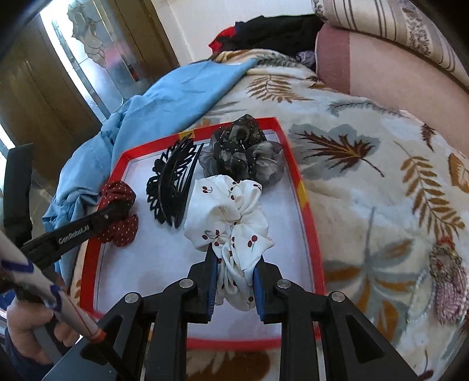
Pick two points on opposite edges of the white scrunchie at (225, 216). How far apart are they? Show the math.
Actual span: about 5.2 cm
Opposite edges: (184, 233), (266, 249)
Span in the image = sqrt((266 - 184)^2 + (249 - 233)^2) = 84 px
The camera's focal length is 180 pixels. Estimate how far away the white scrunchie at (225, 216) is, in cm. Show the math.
Depth = focal length * actual span / span in the image = 180 * 5.2 / 84 = 11.1 cm
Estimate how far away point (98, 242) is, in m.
0.20
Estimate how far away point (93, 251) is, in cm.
18.7
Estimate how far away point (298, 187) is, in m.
0.17
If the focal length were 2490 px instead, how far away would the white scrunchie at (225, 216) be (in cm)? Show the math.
Depth = focal length * actual span / span in the image = 2490 * 5.2 / 84 = 154.1 cm
